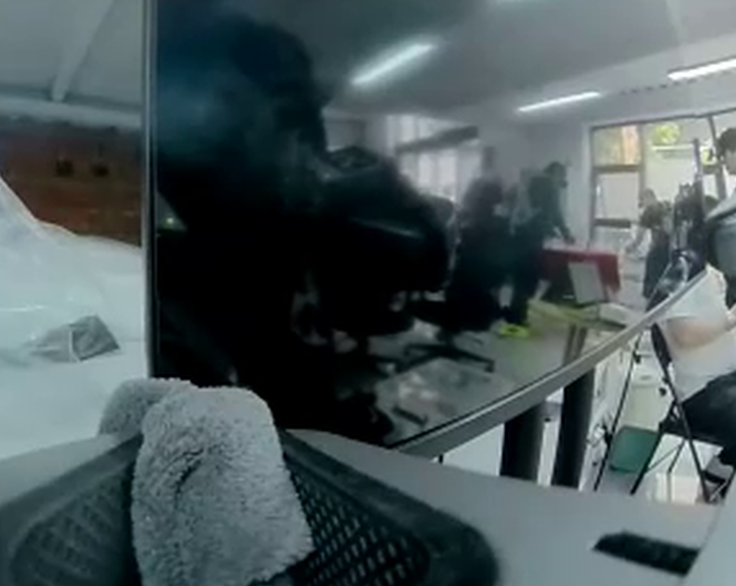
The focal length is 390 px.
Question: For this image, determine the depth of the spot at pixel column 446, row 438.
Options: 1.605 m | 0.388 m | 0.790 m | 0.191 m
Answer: 0.191 m

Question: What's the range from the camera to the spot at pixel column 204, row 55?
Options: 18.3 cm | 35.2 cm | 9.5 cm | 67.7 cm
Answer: 9.5 cm

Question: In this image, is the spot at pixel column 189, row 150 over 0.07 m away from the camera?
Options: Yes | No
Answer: Yes

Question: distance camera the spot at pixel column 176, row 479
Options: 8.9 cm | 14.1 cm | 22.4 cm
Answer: 8.9 cm

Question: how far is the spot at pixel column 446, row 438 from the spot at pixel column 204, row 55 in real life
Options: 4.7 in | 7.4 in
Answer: 7.4 in

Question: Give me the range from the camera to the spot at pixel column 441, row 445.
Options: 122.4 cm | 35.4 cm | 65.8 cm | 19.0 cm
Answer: 19.0 cm

